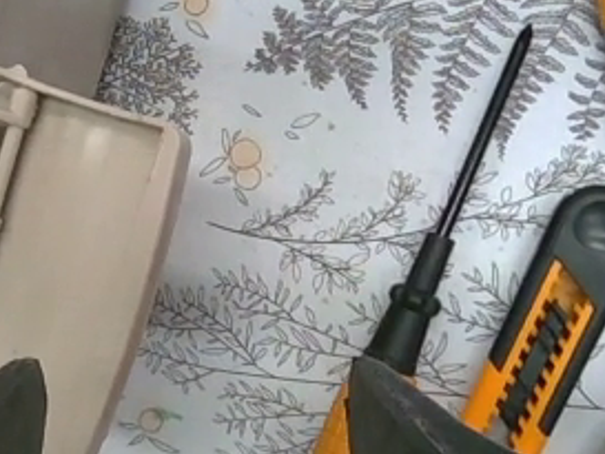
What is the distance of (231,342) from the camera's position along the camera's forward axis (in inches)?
11.04

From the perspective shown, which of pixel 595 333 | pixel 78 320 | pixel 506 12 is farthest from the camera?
pixel 506 12

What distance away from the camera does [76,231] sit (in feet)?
0.633

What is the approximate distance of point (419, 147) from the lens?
0.271 m

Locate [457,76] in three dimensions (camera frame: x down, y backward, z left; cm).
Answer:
(-4.5, -26.9, -4.5)

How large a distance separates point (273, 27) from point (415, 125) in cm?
5.5

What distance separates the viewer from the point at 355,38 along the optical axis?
276mm

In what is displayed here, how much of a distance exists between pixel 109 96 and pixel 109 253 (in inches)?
4.53

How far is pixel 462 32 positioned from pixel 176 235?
10.9cm

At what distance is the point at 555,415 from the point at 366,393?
0.130m

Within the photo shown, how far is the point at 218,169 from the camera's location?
28.3 centimetres

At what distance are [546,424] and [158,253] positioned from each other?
5.12 inches

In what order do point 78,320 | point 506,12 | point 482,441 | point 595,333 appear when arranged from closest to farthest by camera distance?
point 482,441 < point 78,320 < point 595,333 < point 506,12

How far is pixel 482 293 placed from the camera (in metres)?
0.265

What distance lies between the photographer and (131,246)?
0.177m

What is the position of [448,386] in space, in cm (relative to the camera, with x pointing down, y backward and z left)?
(4.8, -26.7, -4.3)

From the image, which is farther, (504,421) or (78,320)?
(504,421)

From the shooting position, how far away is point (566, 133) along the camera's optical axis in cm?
26.2

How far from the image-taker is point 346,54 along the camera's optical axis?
27.6 centimetres

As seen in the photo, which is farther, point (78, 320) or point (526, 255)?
point (526, 255)

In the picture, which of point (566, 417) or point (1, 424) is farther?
point (566, 417)

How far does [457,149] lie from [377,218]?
0.102ft

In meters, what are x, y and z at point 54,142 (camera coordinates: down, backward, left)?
(-0.019, -0.195, 0.057)
